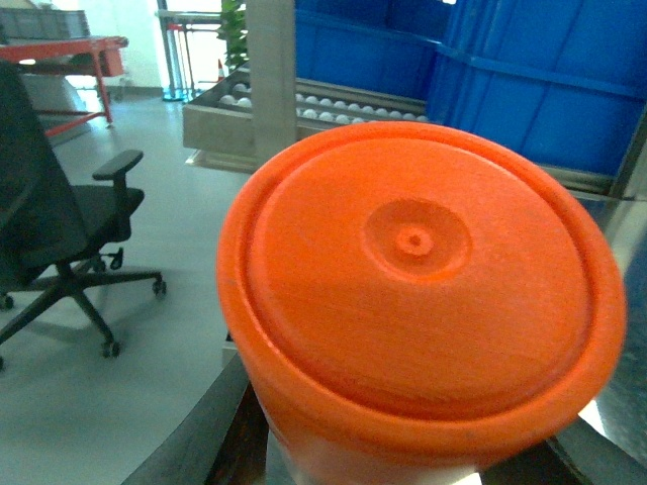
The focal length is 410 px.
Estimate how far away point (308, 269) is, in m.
0.063
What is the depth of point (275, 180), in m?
0.064
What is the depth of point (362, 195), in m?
0.064
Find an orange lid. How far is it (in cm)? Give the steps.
Pixel: (414, 284)
Opposite edges: (347, 127), (495, 463)
Size in pixels = sqrt((495 - 347)^2 + (463 - 127)^2) = 367 px
Actual size ≈ 5.6 cm
Depth = focal length * actual size / size in pixels = 410 * 5.6 / 367 = 6.3 cm
